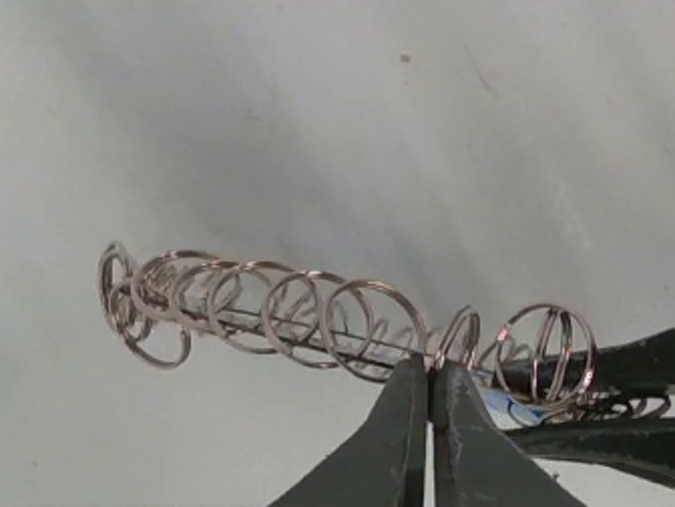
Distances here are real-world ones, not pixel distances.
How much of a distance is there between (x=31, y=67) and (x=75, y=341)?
0.373ft

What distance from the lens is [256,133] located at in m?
0.34

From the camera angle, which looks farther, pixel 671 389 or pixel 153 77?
pixel 153 77

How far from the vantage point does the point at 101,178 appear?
1.122 ft

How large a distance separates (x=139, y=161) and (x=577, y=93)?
0.635 ft

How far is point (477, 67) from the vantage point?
1.141 feet

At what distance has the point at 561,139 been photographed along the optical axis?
34.7 cm

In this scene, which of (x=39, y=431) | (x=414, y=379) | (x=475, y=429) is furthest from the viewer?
(x=39, y=431)

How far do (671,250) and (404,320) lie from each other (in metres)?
0.13

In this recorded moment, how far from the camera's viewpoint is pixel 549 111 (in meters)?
0.35

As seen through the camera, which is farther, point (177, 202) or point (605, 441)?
point (177, 202)

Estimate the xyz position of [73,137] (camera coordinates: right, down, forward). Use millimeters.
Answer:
(-108, -47, 342)

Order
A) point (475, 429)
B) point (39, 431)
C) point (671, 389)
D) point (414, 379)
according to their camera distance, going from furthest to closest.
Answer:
point (39, 431) > point (671, 389) > point (414, 379) > point (475, 429)

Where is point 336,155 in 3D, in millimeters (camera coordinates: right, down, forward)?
(0, -42, 346)

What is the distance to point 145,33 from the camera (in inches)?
13.60

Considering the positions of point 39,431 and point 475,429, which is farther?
point 39,431

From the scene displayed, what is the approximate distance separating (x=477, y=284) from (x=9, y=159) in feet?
0.66

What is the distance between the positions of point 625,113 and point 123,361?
246 millimetres

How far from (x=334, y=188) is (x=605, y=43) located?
0.14 metres

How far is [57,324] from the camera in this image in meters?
0.34

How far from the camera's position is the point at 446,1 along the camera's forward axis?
0.35 meters

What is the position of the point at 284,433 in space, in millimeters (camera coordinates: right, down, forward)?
(-22, 77, 339)

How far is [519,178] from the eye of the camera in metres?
0.35
